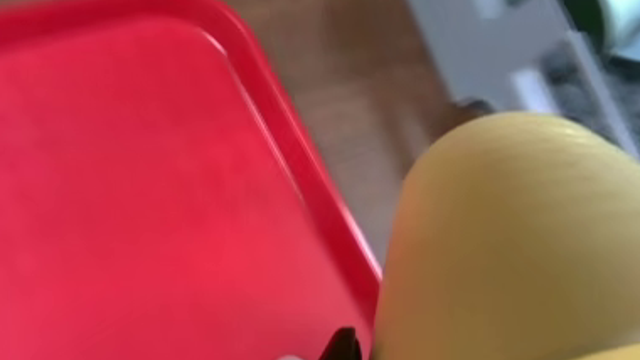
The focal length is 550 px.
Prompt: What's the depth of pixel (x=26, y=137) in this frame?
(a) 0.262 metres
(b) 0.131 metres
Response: a

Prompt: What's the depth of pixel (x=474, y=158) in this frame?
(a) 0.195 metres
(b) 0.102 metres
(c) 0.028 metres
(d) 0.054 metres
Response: b

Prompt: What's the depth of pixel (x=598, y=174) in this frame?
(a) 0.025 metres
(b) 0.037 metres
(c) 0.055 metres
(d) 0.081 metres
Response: d

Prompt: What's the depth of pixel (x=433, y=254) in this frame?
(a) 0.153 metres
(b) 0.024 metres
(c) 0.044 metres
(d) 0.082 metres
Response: d

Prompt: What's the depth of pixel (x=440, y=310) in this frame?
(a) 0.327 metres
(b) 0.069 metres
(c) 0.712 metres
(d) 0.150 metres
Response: b

